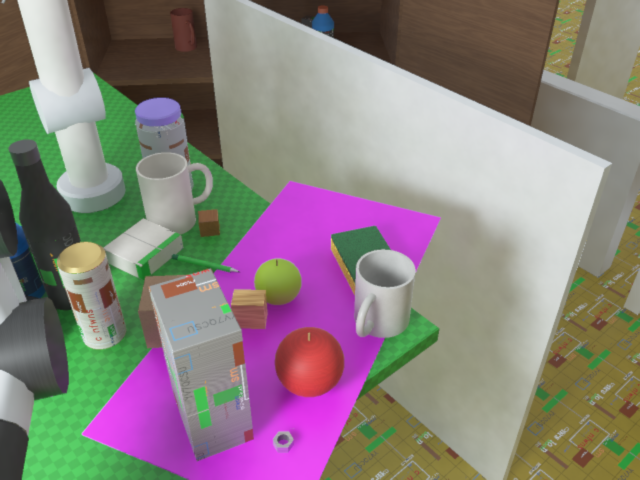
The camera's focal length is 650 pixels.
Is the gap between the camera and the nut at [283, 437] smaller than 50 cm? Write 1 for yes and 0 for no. 0
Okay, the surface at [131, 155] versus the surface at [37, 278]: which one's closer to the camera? the surface at [37, 278]
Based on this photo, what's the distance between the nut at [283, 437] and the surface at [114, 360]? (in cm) about 23.8 cm
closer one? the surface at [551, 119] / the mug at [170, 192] the mug at [170, 192]
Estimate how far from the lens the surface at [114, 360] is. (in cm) about 78.5 cm
